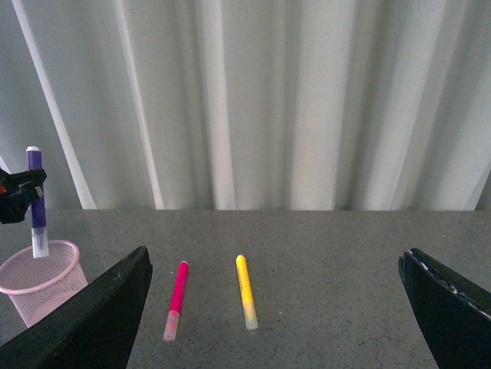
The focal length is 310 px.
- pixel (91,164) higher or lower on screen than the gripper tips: higher
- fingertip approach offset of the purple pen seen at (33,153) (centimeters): 24.8
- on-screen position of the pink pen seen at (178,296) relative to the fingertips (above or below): below
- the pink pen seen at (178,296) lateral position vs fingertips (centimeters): 10.6 left
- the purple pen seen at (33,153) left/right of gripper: left
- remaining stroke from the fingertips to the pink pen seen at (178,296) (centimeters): 22.4
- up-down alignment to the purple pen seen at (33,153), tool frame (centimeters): 7.1 down
